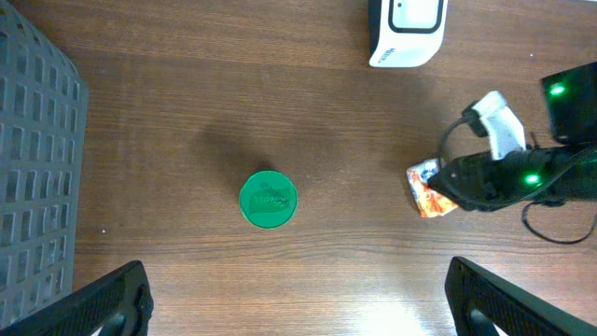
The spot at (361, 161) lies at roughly 44.4 cm from the camera.
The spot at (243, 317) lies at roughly 41.2 cm from the camera.
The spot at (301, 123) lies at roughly 43.4 cm from the camera.
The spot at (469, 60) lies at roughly 47.6 cm from the camera.
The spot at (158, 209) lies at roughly 40.1 cm from the camera.
